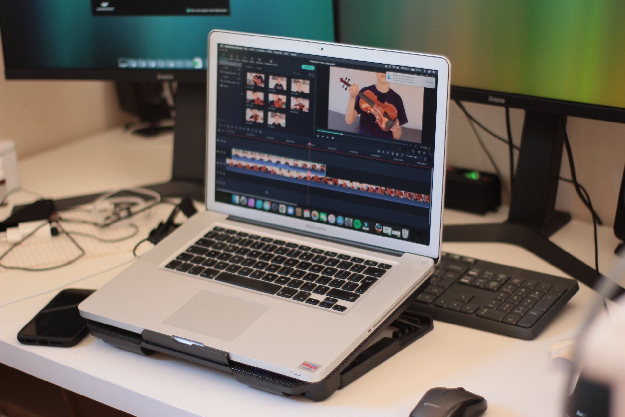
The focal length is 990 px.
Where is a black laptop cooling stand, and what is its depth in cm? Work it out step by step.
Location: (277, 382)
Edge pixels: (95, 335), (432, 327)
Span in pixels = sqrt((432 - 95)**2 + (335 - 327)**2) = 337 px
Real span ~ 39.3 cm
Distance from the camera = focal length * real span / span in pixels = 990 * 39.3 / 337 = 115.5 cm
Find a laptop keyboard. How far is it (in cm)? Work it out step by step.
Location: (281, 267)
Edge pixels: (170, 260), (374, 282)
Span in pixels = sqrt((374 - 170)**2 + (282 - 260)**2) = 205 px
Real span ~ 26.1 cm
Distance from the camera = focal length * real span / span in pixels = 990 * 26.1 / 205 = 126.0 cm
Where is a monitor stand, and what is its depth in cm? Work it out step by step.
Location: (532, 200)
Edge pixels: (530, 251), (539, 112)
Span in pixels = sqrt((539 - 530)**2 + (251 - 112)**2) = 139 px
Real span ~ 19.9 cm
Distance from the camera = focal length * real span / span in pixels = 990 * 19.9 / 139 = 141.7 cm
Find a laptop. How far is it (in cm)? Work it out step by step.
Location: (299, 208)
Edge pixels: (202, 345), (404, 52)
Span in pixels = sqrt((404 - 202)**2 + (345 - 52)**2) = 356 px
Real span ~ 45.1 cm
Distance from the camera = focal length * real span / span in pixels = 990 * 45.1 / 356 = 125.4 cm
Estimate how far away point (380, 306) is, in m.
1.171
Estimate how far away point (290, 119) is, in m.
1.308
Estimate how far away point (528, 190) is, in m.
1.432
